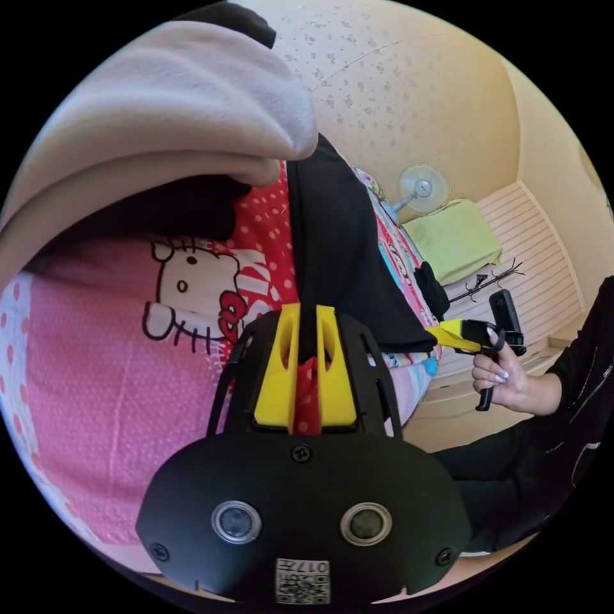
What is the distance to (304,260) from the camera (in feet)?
0.578

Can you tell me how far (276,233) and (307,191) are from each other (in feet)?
0.400

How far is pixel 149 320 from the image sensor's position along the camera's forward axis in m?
0.071

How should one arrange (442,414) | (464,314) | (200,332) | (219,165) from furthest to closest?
(464,314), (442,414), (200,332), (219,165)

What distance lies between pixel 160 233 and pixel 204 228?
3.1 cm

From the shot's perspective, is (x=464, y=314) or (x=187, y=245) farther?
(x=464, y=314)

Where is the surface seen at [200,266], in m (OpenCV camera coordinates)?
(-0.071, -0.031, 0.104)

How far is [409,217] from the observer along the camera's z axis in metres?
2.022

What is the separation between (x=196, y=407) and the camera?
0.072 metres

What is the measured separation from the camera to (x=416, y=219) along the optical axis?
2.009m

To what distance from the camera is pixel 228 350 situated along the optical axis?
9.8 centimetres

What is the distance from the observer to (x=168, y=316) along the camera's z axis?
0.259 feet

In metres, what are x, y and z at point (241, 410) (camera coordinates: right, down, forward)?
(-0.027, 0.038, 0.063)

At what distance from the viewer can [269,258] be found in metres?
0.152

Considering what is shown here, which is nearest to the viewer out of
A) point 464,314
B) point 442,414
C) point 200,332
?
point 200,332

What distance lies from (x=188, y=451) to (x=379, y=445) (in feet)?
0.208

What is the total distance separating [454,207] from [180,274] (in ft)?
9.590

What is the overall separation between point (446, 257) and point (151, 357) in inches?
101.78

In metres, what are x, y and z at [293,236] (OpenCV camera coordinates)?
(-0.018, -0.083, 0.186)

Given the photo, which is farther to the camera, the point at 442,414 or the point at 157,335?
the point at 442,414

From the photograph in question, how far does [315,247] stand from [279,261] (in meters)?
0.058

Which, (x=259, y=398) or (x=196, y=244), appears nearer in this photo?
(x=259, y=398)

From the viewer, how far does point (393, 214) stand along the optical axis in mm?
1311
